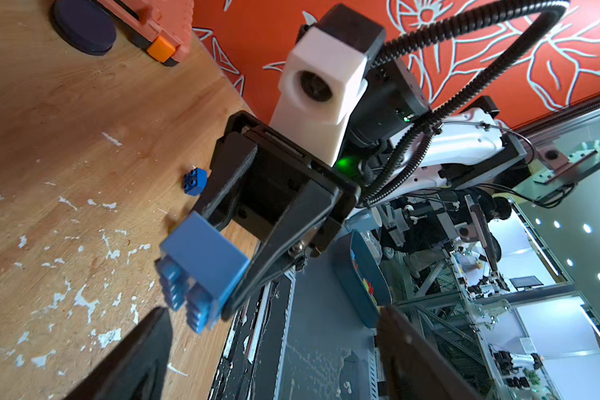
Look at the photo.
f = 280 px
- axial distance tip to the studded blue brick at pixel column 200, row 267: 3 cm
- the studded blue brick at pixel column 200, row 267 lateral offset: 3 cm to the left
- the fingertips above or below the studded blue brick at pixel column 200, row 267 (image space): below
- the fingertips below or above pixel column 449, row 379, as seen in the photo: above
